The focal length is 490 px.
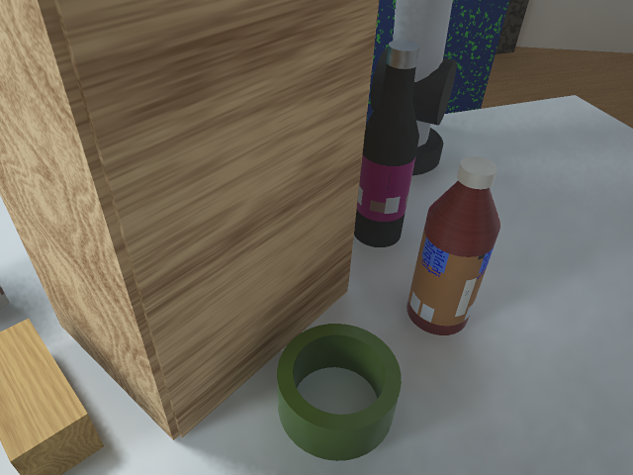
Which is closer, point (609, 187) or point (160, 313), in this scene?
point (160, 313)

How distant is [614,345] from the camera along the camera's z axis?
1.626 feet

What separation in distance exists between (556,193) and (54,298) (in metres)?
0.640

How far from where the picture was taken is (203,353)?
1.234ft

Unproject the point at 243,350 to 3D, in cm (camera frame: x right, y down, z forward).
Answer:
(-6.2, 9.7, 42.2)

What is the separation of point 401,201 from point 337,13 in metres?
0.274

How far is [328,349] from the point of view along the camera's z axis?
447 millimetres

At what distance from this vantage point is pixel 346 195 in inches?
17.34

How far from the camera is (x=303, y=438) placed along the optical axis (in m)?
0.392

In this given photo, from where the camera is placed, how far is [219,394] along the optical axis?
0.422m

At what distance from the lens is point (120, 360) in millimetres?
392

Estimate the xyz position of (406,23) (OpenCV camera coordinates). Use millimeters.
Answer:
(108, -259, 596)

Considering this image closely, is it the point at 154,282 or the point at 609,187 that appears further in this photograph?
the point at 609,187

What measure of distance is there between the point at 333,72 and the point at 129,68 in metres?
0.160

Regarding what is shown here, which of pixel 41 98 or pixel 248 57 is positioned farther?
pixel 248 57

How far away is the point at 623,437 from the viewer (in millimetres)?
421

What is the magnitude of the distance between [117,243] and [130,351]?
121 millimetres
